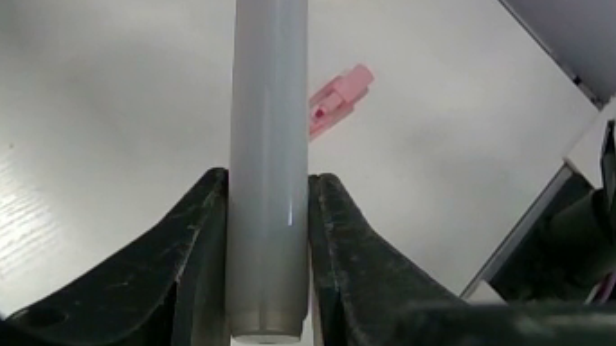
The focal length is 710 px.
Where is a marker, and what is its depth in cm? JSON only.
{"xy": [269, 80], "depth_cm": 12.7}
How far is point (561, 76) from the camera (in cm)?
77.6
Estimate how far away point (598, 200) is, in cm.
55.4
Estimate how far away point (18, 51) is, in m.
0.449
